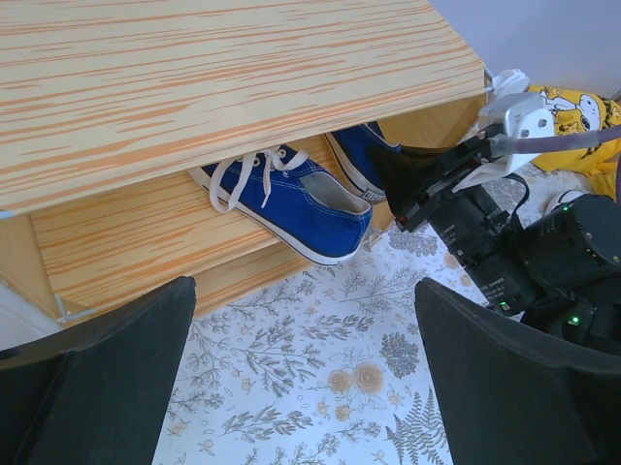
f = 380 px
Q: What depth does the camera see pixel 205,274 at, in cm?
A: around 50.0 cm
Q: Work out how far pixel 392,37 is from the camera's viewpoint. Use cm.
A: around 32.3 cm
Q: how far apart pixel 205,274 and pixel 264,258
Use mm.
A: around 83 mm
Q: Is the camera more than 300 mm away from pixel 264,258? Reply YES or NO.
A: YES
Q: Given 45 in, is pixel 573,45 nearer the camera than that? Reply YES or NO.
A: YES
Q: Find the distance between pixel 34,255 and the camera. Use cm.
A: around 32.0 cm
